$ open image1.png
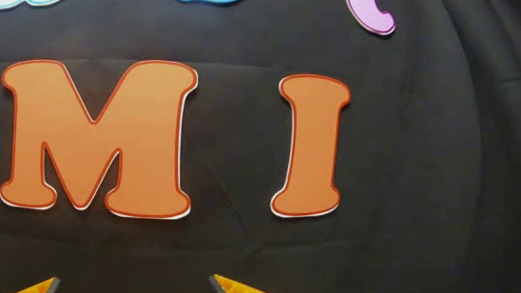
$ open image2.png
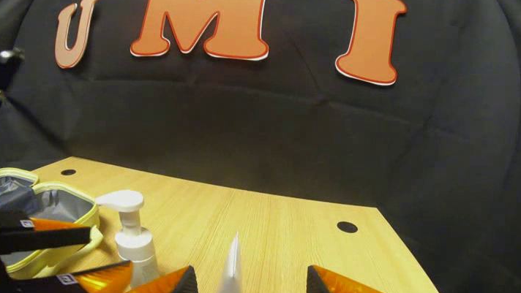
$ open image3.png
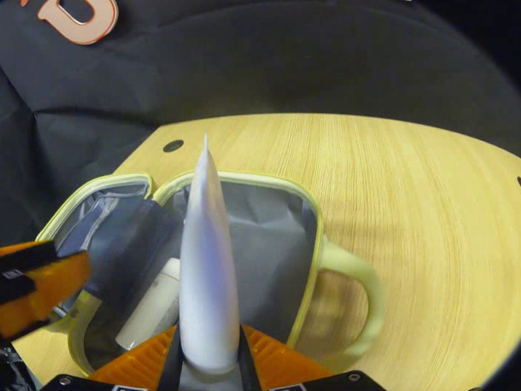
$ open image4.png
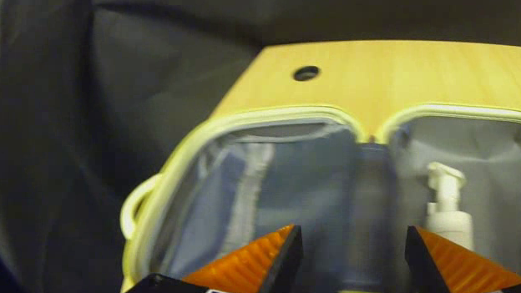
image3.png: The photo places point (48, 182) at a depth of 60 cm.
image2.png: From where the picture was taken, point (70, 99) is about 58 cm away.
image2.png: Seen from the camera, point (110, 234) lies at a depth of 36 cm.
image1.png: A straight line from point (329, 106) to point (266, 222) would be 29 cm long.
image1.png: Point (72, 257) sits 46 cm from the camera.
